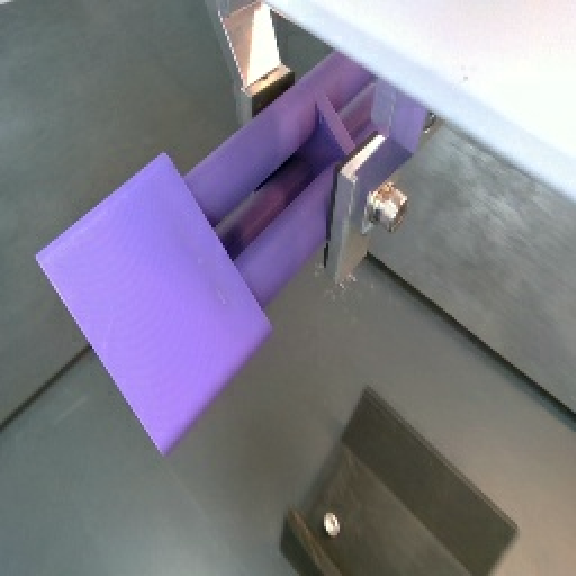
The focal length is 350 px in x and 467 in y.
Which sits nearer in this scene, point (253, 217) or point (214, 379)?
point (214, 379)

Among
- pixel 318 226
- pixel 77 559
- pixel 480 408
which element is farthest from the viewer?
pixel 480 408

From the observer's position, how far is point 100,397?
29.8cm

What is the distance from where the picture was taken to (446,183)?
348 mm

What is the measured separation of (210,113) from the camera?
1.244 feet

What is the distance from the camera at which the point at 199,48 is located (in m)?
0.370

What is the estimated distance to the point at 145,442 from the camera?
0.283 m

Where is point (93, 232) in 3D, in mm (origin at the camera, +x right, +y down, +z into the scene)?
(-52, -12, 98)

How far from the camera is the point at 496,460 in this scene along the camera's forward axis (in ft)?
0.950

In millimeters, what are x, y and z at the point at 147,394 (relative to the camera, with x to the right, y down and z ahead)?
(-37, 22, 98)

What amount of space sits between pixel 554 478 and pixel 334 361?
0.625ft

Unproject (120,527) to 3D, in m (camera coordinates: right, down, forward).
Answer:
(-0.117, 0.129, 0.253)

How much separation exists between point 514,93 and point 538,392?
0.339 meters

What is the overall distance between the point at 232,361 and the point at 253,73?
0.271 ft

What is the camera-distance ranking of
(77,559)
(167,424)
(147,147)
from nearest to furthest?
(167,424) < (77,559) < (147,147)

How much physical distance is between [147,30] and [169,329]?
324 millimetres

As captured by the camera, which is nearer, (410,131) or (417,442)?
(410,131)

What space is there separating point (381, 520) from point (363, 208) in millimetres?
206

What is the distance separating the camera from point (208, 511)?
0.261m

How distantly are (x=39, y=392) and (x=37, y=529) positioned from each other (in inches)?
3.26

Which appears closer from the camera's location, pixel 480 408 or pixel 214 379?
pixel 214 379

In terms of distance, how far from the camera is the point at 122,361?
97mm

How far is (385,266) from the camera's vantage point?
0.374 meters
